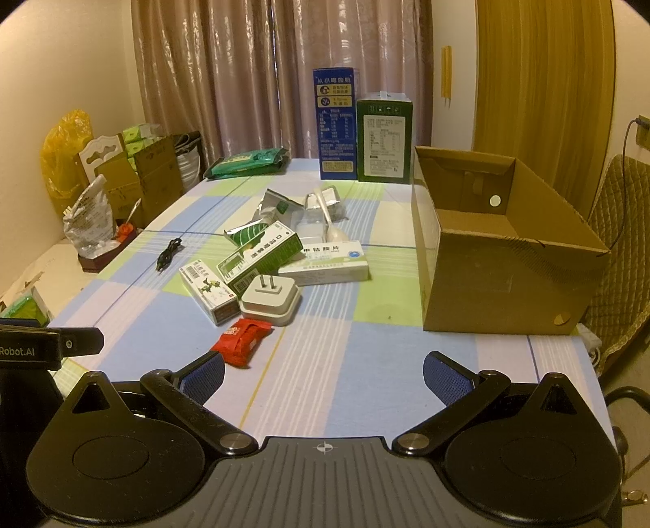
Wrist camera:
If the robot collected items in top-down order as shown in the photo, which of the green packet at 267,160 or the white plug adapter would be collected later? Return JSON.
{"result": "the white plug adapter"}
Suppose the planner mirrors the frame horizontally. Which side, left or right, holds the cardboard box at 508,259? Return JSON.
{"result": "left"}
